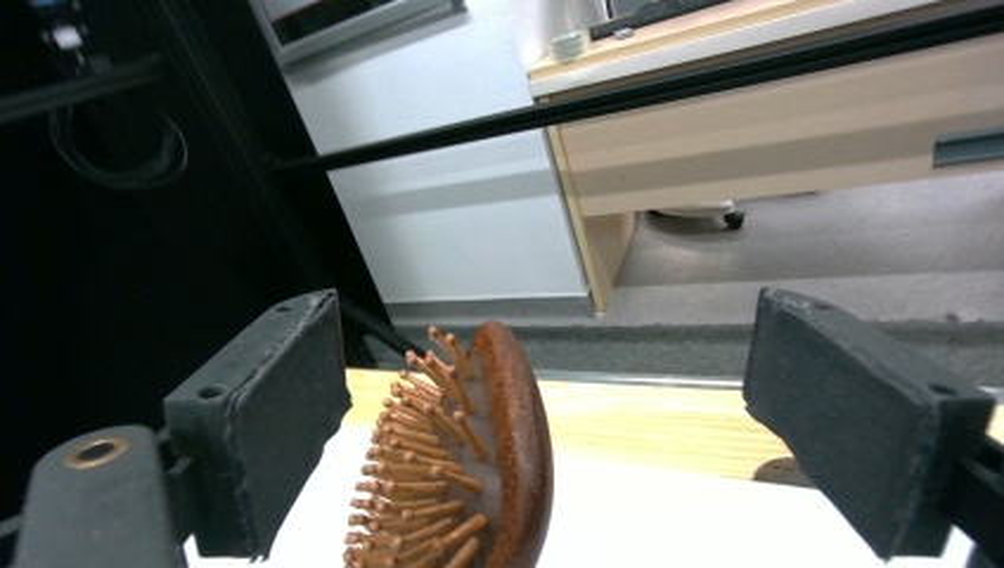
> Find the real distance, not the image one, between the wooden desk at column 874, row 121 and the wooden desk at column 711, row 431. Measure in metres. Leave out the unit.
1.043
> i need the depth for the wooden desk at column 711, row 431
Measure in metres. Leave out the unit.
0.372
